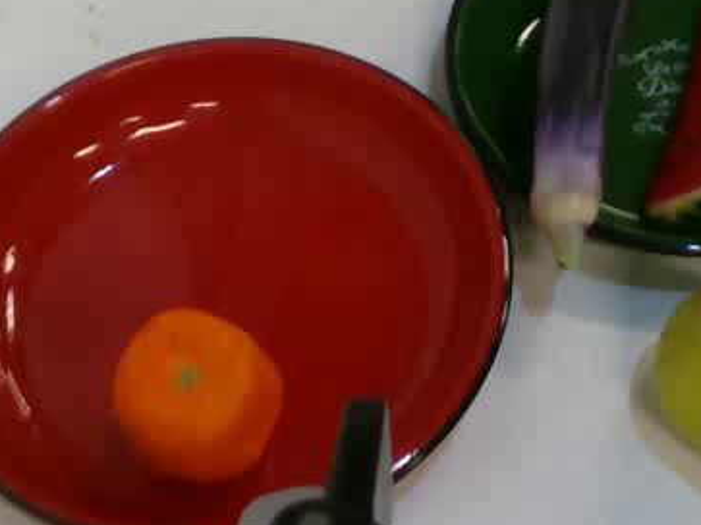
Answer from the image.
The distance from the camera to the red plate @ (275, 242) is 20.8 in.
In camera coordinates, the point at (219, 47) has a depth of 21.5 in.
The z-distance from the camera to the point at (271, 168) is 21.5 in.
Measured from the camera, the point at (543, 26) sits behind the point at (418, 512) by 4.7 in.
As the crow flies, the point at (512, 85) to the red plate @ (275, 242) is 5.6 in.
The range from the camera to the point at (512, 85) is 22.2 in.
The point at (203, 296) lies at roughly 20.3 in from the camera.
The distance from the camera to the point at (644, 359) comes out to 19.3 in.
